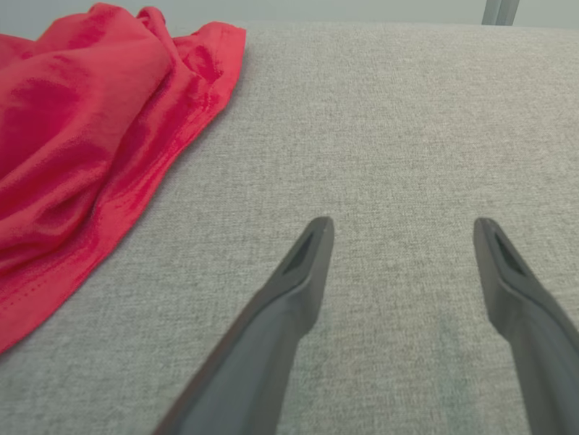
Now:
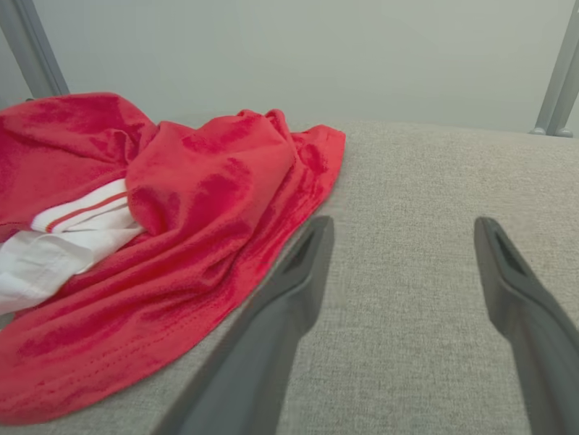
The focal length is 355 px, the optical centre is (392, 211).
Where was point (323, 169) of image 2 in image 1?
[217, 73]
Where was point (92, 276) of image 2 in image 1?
out of view
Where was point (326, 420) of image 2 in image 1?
hidden
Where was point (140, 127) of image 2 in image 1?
out of view
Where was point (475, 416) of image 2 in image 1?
[434, 347]
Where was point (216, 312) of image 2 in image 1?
[75, 270]
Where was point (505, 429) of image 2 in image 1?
[471, 356]
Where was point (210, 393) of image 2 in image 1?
on the gripper
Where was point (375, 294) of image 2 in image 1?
[296, 218]
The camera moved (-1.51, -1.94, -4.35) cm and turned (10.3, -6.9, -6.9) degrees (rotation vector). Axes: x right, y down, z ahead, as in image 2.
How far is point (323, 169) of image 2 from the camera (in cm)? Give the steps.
In image 1: (217, 73)
Lens distortion: small
With the camera's turn undone = (217, 73) rotated by (-10.3, 6.9, 6.9) degrees = (287, 131)
Parallax in y = 131 - 169 = -38 px
Pixels from centre = 131 - 211 = -80 px
Depth = (focal length · move down - pixels from centre · move ahead) / parallax = (355 · (-1.94) - (-80) · (-4.35)) / (-38) = (-688.7 - 348) / (-38) = -1036.7 / (-38) = 27.3 cm
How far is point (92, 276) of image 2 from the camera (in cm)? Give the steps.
In image 1: out of view, so can't triangulate
Estimated depth ≈ 16.1 cm
